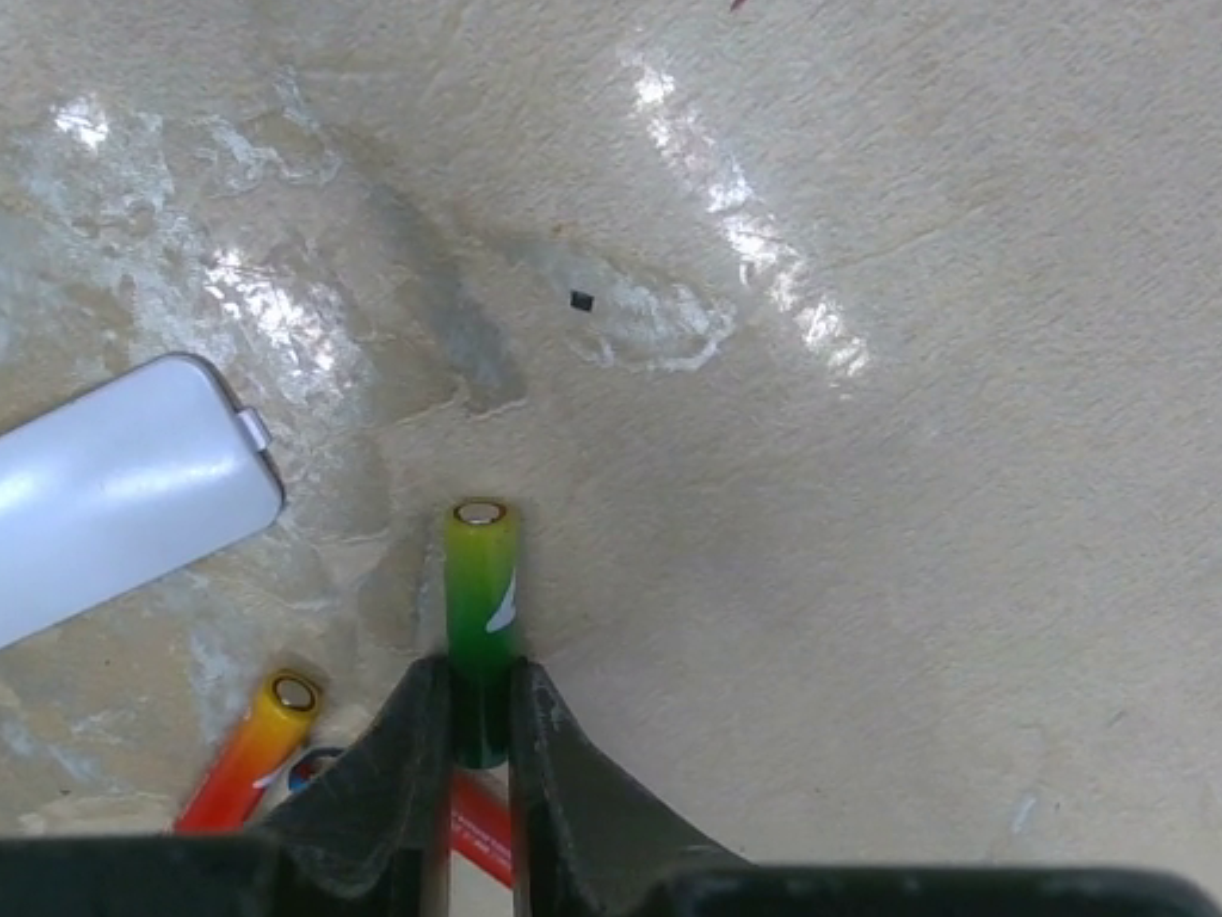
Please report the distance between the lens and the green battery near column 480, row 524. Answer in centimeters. 13 centimeters.
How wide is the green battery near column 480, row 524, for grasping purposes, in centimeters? 1 centimeter.
